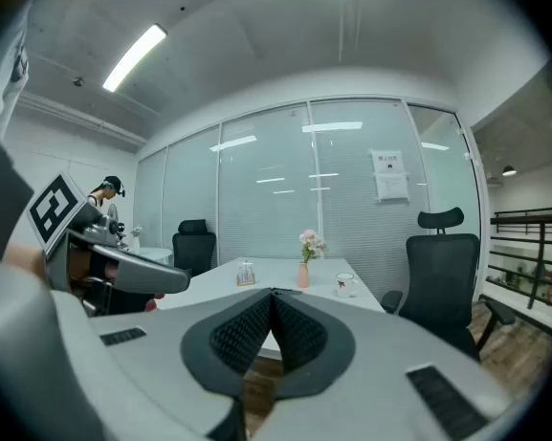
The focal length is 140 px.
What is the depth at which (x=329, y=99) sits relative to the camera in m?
1.241

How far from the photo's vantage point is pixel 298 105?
1341 mm

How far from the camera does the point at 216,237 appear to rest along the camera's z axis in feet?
5.185

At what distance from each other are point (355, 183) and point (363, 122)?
0.663 meters

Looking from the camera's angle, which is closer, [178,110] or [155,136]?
[178,110]

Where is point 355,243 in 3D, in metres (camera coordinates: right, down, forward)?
(0.706, 0.206, 1.195)

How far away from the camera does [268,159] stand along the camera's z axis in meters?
1.423

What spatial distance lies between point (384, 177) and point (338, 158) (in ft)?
1.508

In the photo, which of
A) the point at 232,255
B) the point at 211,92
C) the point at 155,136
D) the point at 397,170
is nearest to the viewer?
the point at 397,170

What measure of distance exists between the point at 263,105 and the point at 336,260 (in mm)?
1862

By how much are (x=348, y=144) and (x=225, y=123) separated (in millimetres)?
1507

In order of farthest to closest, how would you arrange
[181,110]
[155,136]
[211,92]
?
[155,136] → [181,110] → [211,92]

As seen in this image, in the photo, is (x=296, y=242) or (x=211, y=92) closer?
(x=296, y=242)

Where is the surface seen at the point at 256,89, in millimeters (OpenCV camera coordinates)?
(-235, -1720, 1480)

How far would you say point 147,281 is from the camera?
0.333 ft

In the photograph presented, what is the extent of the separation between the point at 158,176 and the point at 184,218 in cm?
107.2

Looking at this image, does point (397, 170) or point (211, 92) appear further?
point (211, 92)

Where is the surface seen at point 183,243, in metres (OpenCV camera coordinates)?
(-1.072, 0.273, 1.484)

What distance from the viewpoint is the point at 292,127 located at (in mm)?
1358

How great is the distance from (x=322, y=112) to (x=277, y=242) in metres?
1.440

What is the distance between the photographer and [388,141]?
1098 millimetres

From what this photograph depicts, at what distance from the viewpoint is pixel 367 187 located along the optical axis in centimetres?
116.9

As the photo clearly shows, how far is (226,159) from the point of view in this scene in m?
1.568
